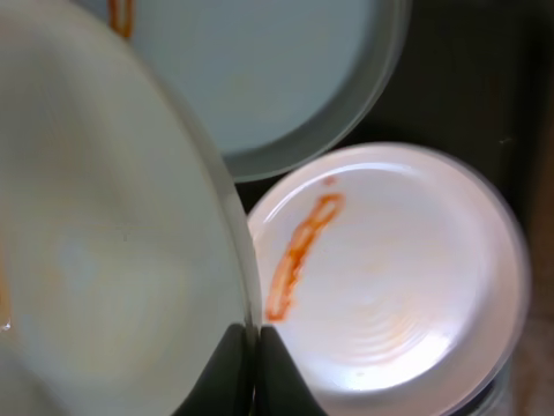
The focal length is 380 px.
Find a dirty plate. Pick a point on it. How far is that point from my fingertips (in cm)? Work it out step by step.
Where the fingertips would meet: pixel (249, 344), depth ≈ 9.5 cm
Dirty plate: pixel (390, 254), depth ≈ 24.5 cm
Forward = object depth - fingertip depth = 24.5 - 9.5 = 15.0 cm
Right of the fingertips ≈ 9.2 cm
Down from the fingertips ≈ -0.3 cm
Distance = √(forward² + right² + down²) = √(15.0² + 9.2² + (-0.3)²) = 17.6 cm
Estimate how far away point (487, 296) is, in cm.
24.5
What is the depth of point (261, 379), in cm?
6.7
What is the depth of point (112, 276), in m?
0.12
